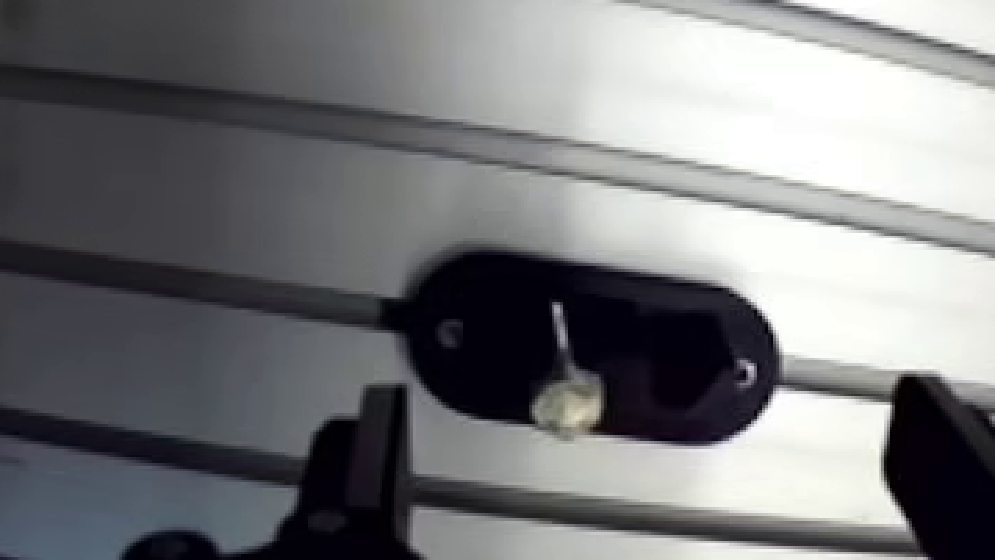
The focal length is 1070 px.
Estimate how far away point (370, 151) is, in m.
0.284
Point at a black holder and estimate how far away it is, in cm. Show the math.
Pixel: (478, 331)
Endpoints: (381, 316), (780, 383)
Size in pixels = √((780 − 381)² + (383 − 316)²) = 405 px
Actual size ≈ 11.4 cm
Depth = focal length × actual size ÷ size in pixels = 1070 × 11.4 ÷ 405 = 30.1 cm
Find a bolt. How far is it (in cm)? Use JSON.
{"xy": [561, 386], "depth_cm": 24.7}
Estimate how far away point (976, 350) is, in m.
0.303
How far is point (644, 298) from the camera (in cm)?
28.7
